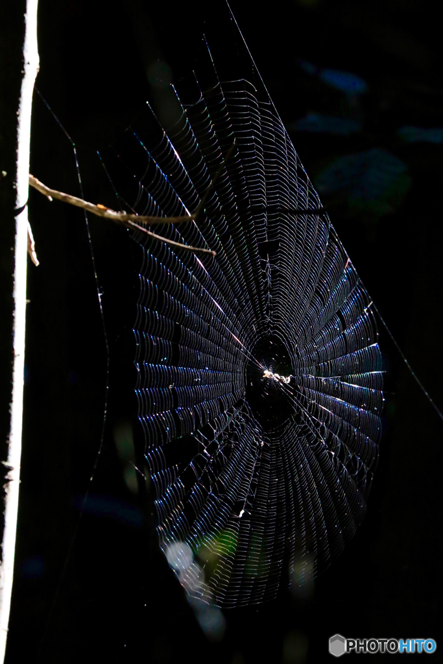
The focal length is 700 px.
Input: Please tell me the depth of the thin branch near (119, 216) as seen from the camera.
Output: About 15.0 inches
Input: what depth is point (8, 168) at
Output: About 15.2 inches
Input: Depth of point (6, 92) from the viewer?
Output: About 15.2 inches
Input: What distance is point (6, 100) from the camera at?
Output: About 15.2 inches
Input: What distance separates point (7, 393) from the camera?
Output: About 15.2 inches
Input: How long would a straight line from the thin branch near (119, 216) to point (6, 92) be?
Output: About 3.7 inches
